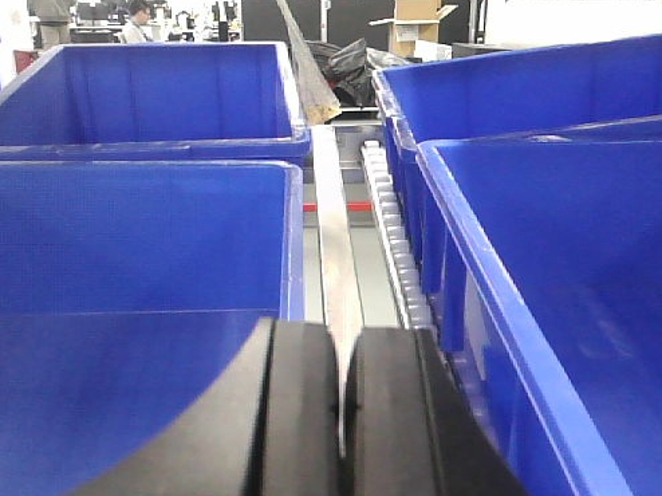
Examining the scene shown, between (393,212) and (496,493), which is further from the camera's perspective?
(393,212)

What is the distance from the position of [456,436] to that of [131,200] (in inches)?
21.97

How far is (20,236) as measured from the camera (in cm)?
61.5

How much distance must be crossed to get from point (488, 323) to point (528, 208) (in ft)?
0.770

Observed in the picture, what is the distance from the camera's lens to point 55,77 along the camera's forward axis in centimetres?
96.0

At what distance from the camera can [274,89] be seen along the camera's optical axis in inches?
41.37

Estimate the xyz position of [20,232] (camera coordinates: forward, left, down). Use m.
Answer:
(0.613, 0.286, -0.014)

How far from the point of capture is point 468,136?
100.3cm

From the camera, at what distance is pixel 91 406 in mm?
545

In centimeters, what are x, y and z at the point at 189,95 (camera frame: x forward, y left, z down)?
(105.1, 22.6, -24.3)

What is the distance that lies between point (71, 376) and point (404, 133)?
1.352ft

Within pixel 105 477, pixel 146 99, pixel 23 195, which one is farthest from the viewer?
pixel 146 99

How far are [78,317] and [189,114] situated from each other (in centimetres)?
49.6

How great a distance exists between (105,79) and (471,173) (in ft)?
2.122

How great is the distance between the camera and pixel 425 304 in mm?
716

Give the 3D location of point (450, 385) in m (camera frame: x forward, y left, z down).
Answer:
(0.102, -0.018, 0.021)

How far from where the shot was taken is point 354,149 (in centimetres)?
115.3

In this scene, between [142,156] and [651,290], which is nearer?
[142,156]

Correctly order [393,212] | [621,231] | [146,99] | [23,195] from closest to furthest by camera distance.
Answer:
[23,195] < [621,231] < [393,212] < [146,99]

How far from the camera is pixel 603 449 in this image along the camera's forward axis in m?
0.300

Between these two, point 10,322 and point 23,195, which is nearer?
point 23,195

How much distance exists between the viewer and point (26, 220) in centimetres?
60.8

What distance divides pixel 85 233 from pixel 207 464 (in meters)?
0.580
